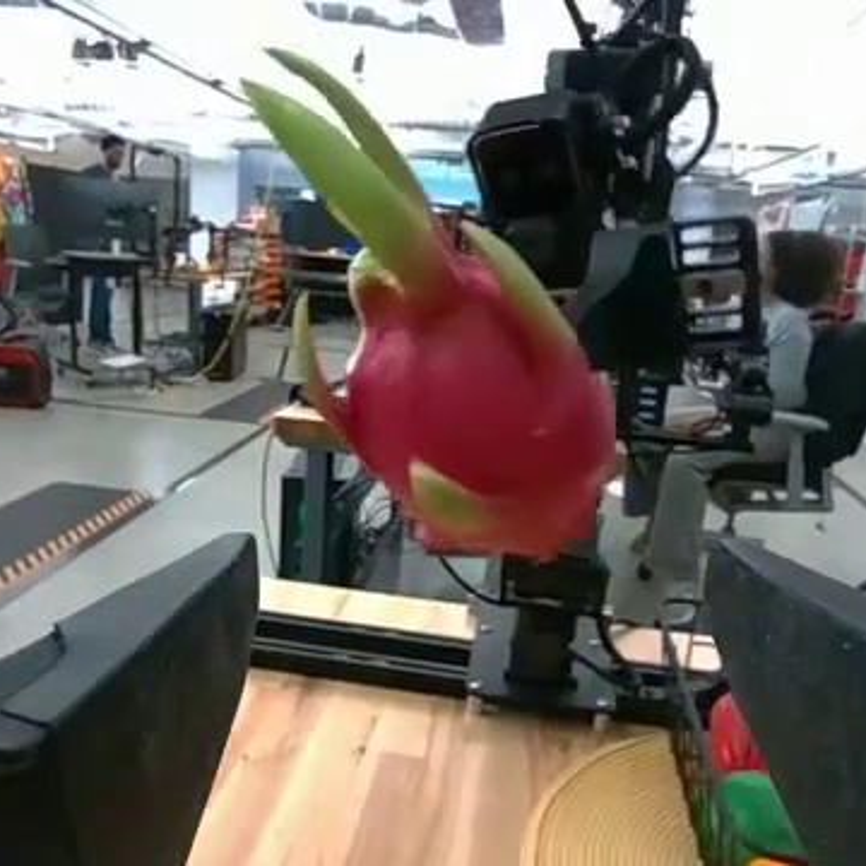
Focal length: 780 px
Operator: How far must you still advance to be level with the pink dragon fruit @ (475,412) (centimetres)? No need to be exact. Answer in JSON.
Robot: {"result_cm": 2}
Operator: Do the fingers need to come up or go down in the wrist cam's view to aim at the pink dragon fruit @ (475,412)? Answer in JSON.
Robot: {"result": "up"}
